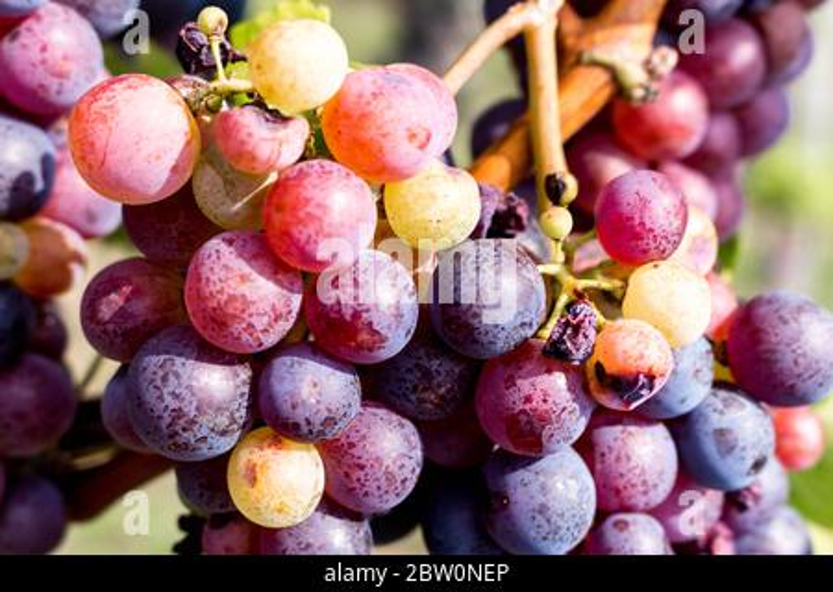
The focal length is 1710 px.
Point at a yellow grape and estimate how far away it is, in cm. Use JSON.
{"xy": [274, 480], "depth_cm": 20.4}
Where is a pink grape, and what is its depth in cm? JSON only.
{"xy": [389, 123], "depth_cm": 19.3}
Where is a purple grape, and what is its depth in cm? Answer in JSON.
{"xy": [187, 396], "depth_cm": 19.9}
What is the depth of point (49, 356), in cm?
25.7
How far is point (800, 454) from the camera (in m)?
0.253
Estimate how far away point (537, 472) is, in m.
0.215
